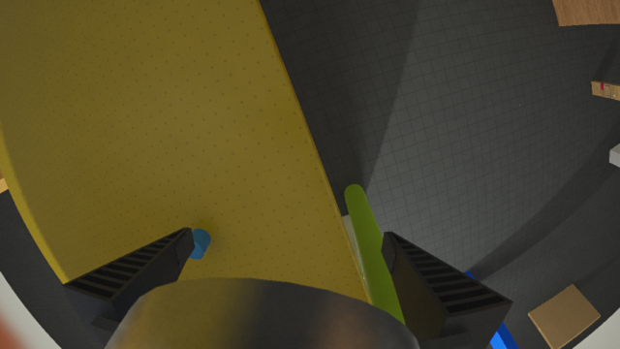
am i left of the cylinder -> no
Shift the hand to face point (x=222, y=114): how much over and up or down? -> left: 73 millimeters and up: 48 millimeters
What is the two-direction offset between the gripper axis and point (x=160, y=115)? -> left: 145 millimeters and up: 52 millimeters
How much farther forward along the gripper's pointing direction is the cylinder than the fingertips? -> 124 millimeters
